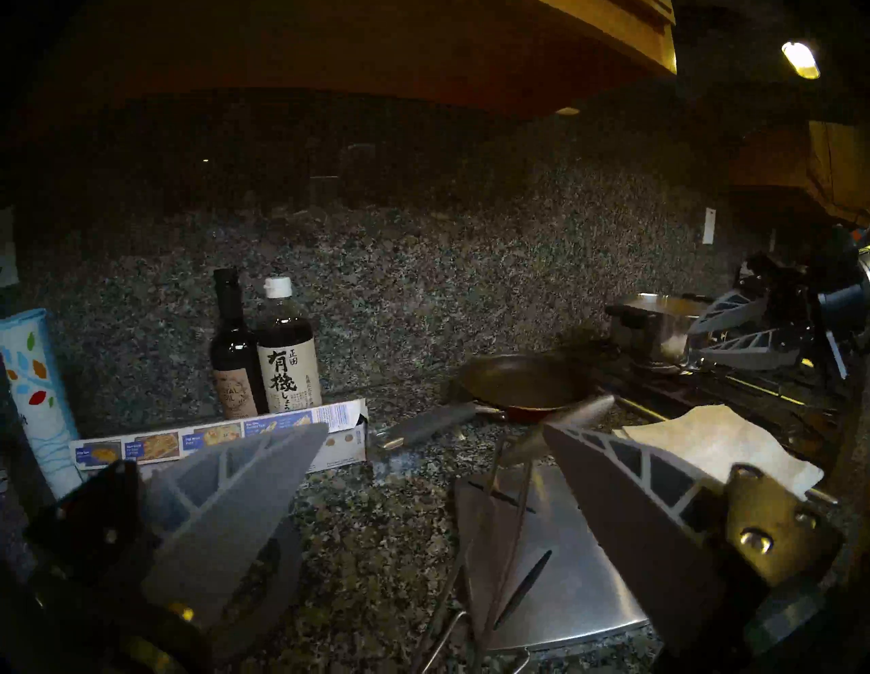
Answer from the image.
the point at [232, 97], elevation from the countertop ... 441 mm
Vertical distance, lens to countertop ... 249 mm
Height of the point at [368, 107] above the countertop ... 435 mm
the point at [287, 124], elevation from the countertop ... 404 mm
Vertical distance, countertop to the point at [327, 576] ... 0 mm
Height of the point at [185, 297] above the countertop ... 181 mm
